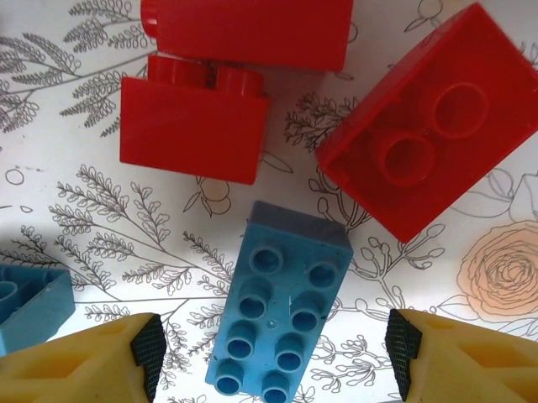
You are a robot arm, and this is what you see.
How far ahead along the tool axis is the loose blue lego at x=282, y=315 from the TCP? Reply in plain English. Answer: Projected onto the approach axis, the distance from the fingertips to the loose blue lego at x=282, y=315 comes to 0.4 inches.
